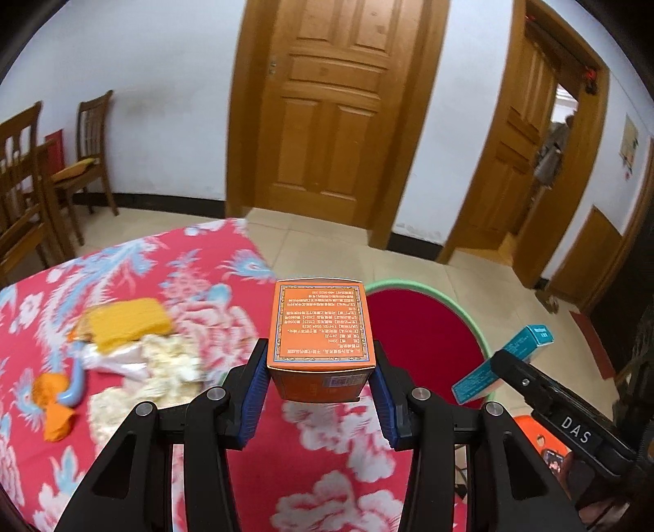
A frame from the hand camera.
> I'm curious, is the orange carton located at [321, 351] narrower than 30 mm?
1: No 2: Yes
1
> quick depth q: does the orange carton located at [321, 351] need to go farther from the cam or closer to the cam to get to the yellow ridged block located at [117, 324]?
1: farther 2: closer
1
> To get to the orange carton located at [321, 351] in this view, which way must the yellow ridged block located at [117, 324] slide, left or right?
1: right 2: left
1
